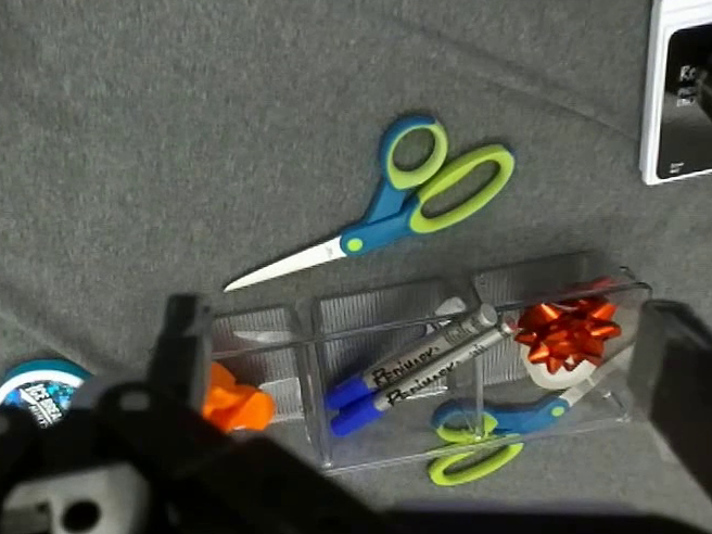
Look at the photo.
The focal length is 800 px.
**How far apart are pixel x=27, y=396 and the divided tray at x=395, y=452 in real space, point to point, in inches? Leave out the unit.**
10.5

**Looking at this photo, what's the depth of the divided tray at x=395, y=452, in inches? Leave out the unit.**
23.7

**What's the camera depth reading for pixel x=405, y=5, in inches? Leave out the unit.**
17.7

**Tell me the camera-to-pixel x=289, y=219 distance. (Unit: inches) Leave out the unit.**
20.1

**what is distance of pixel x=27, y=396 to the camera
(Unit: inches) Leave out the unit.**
20.8

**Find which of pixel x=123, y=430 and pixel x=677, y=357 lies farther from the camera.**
pixel x=677, y=357

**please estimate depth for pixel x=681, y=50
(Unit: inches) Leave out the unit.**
19.0

